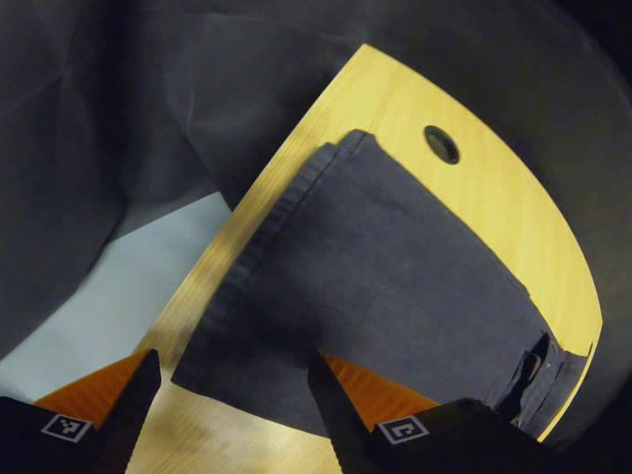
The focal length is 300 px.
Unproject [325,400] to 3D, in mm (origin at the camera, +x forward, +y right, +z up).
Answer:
(124, 10, -91)

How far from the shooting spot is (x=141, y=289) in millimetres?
782

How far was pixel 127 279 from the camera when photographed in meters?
0.766

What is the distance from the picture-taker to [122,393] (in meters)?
0.080

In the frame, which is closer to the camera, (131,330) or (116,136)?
(116,136)

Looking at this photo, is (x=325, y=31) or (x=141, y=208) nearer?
(x=325, y=31)

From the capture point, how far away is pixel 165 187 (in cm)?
68.7

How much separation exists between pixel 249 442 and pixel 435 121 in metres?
0.399

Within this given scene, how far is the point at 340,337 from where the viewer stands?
18.5 centimetres

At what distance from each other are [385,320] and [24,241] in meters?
0.641

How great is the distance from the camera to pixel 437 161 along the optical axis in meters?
0.287

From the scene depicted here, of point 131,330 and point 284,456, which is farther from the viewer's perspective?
point 131,330

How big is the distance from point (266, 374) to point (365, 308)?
0.276 ft

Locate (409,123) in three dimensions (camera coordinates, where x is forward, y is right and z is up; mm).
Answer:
(288, 111, 138)

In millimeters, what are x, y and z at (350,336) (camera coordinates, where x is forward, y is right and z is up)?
(188, 27, -76)

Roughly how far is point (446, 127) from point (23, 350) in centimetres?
128.3

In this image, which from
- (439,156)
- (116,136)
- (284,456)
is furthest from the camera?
(116,136)

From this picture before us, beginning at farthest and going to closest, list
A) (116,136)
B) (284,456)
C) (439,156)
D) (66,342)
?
1. (66,342)
2. (116,136)
3. (439,156)
4. (284,456)

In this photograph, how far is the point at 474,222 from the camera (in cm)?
28.4

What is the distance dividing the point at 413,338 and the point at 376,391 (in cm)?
11.1

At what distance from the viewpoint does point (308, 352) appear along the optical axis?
0.570 ft

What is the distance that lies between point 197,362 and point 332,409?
0.291 ft

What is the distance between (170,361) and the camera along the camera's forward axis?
0.143 metres
